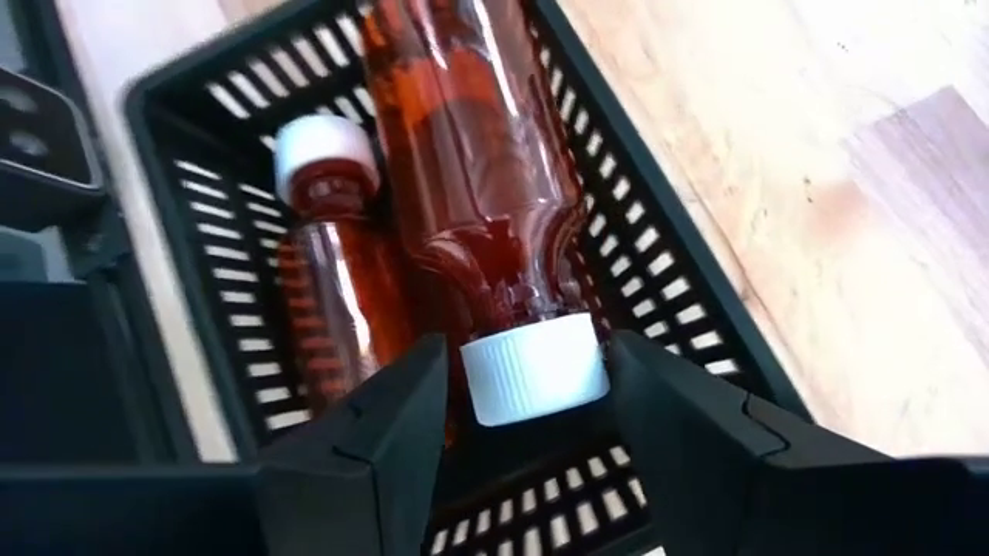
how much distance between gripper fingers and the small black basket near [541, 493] 0.06m.
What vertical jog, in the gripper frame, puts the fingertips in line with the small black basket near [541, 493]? Down by 0.06m.
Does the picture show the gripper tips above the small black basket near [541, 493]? Yes.
